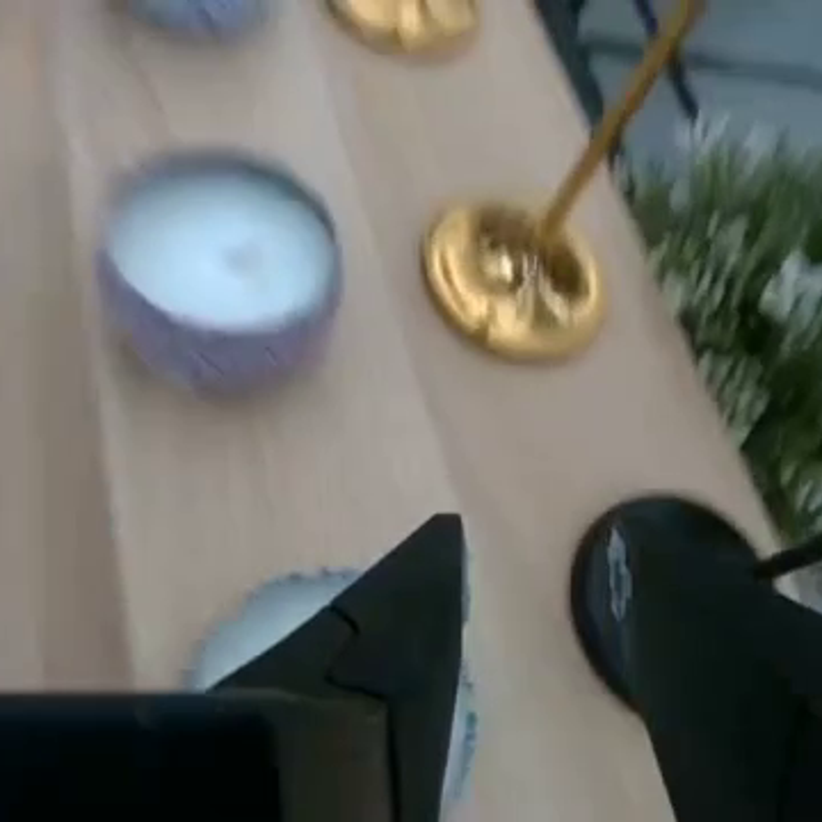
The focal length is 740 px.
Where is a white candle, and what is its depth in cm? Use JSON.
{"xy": [220, 247], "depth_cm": 18.5}
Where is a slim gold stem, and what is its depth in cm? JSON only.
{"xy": [594, 147], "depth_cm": 21.9}
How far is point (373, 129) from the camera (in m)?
0.26
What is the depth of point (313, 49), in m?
0.27
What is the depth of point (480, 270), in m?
0.24
